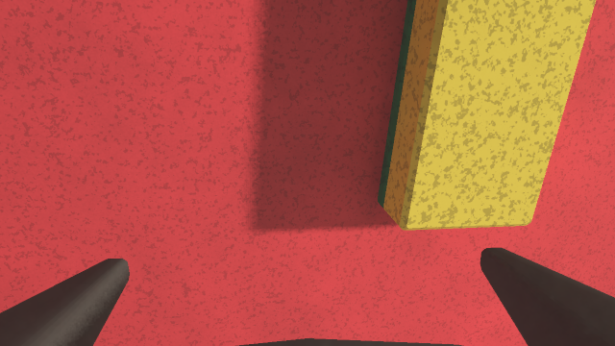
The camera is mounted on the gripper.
1. Of the sponge at pixel (478, 109) and the surface at (604, 54), which is a longer way from the camera?
The surface at (604, 54) sits farther back.
2. How far off is the sponge at pixel (478, 109) from the surface at (20, 61)?
Estimated: 15.3 centimeters.
3. the depth at the surface at (232, 342)?
Somewhere near 20.0 centimeters.
4. Please report the distance between the lens and the surface at (207, 255).
18.1 centimeters, roughly.
5. Tell me if the surface at (307, 277) is nearer to the camera than 40 centimeters. True or false?
true
6. Depth to the surface at (281, 254), please.
Roughly 18.9 centimeters.
7. From this vantage point, how far off is the surface at (542, 10)?
It's 14.7 centimeters away.
8. What's the camera depth reading for the surface at (20, 61)?
It's roughly 14.1 centimeters from the lens.
